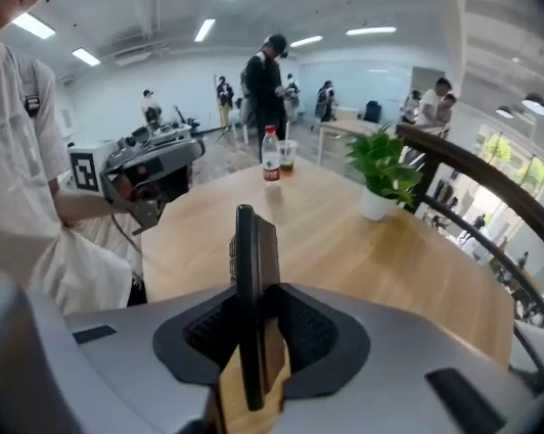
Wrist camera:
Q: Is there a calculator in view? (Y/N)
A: N
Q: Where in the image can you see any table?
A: [341, 246]
